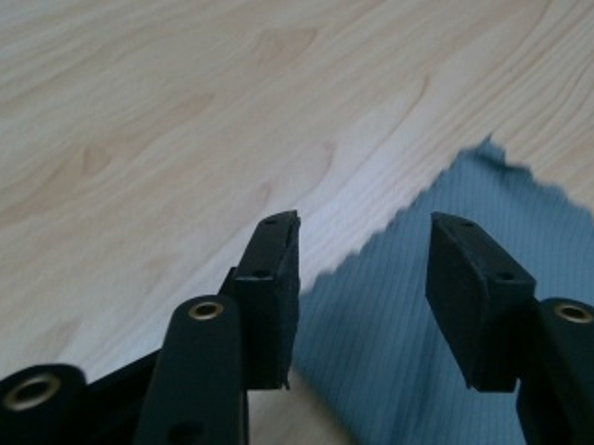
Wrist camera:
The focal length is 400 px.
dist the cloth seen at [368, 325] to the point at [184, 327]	8 cm
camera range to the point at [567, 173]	16 cm
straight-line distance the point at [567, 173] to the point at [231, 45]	17 cm
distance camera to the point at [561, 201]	16 cm
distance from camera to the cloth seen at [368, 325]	14 cm
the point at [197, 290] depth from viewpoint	14 cm
